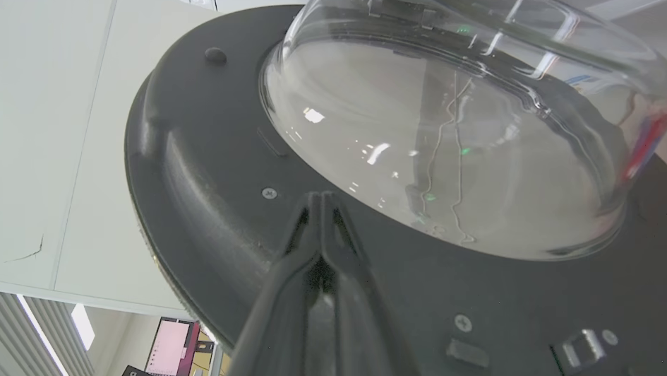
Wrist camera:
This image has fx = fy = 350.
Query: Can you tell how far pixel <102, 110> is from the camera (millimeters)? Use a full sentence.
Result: The distance between the lens and pixel <102, 110> is 1085 millimeters.
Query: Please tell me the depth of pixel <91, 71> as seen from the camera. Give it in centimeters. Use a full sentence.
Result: From where the picture was taken, pixel <91, 71> is about 109.8 centimeters away.
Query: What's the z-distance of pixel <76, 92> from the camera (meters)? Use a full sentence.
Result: Looking through the camera, pixel <76, 92> is about 1.078 meters away.
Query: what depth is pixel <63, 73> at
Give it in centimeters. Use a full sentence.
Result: Looking through the camera, pixel <63, 73> is about 107.7 centimeters away.
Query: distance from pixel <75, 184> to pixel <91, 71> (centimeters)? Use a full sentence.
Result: Measured in 3D, the distance from pixel <75, 184> to pixel <91, 71> is 38.1 centimeters.
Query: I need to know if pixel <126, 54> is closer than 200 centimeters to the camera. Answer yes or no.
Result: Yes.
